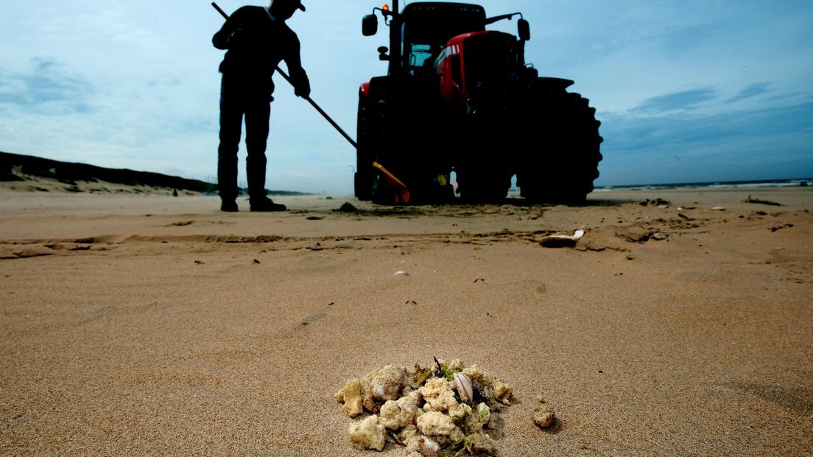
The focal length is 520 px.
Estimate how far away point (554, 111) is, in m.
4.865
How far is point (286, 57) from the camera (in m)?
4.944
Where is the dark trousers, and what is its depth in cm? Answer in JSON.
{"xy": [255, 135], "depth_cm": 480.5}
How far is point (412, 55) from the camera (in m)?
6.075
